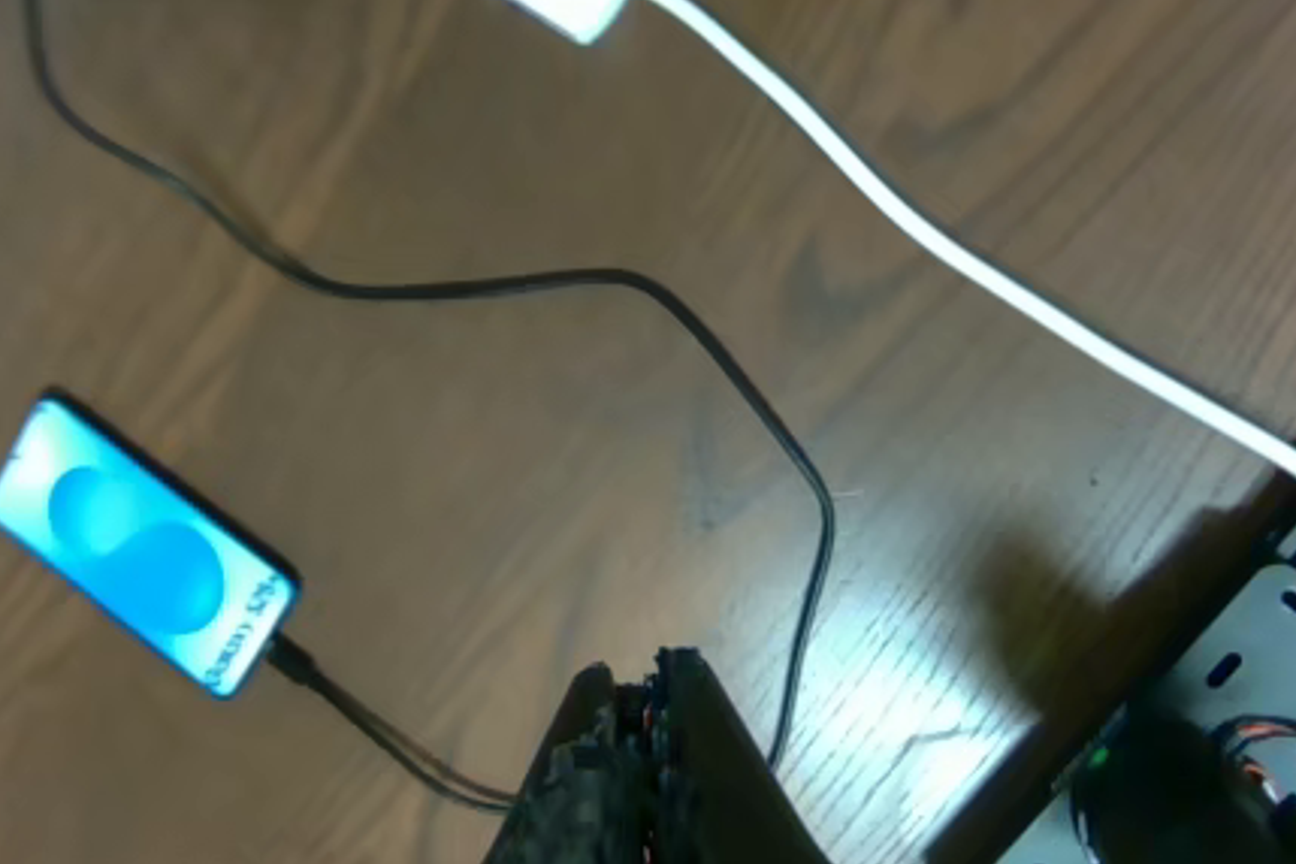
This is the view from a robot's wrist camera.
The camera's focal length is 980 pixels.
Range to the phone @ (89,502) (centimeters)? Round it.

46

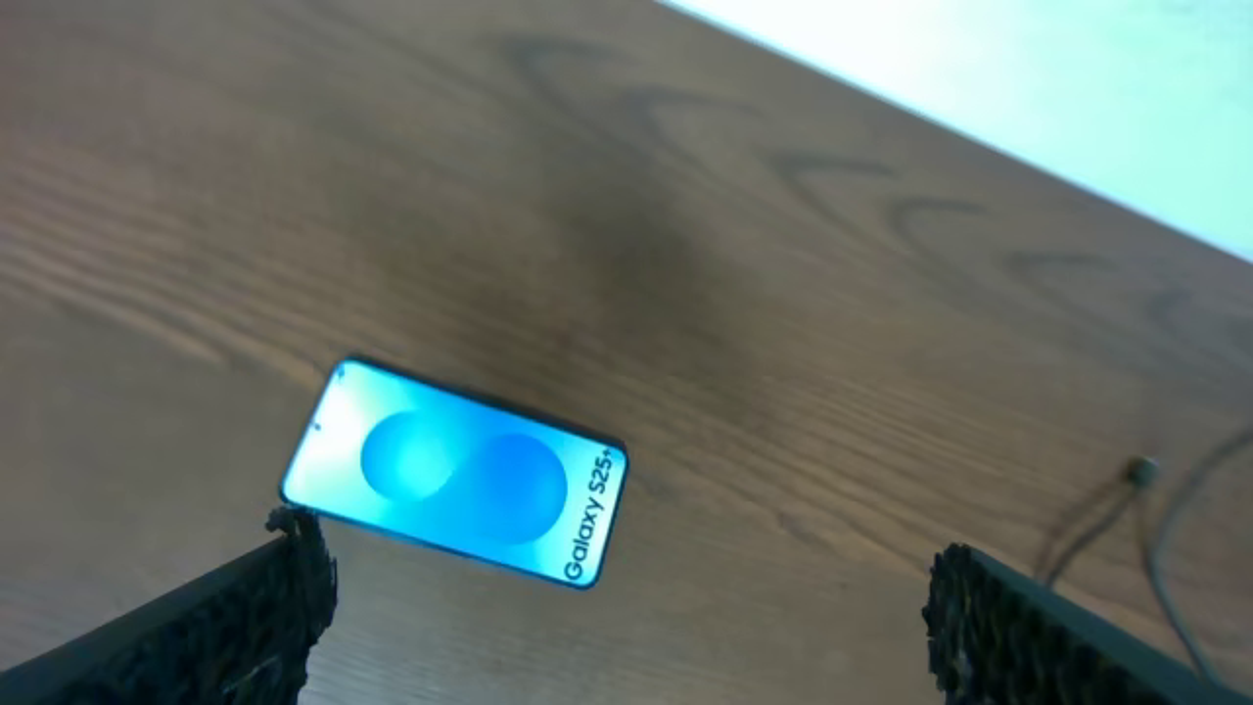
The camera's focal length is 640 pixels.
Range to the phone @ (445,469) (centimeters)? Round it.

31

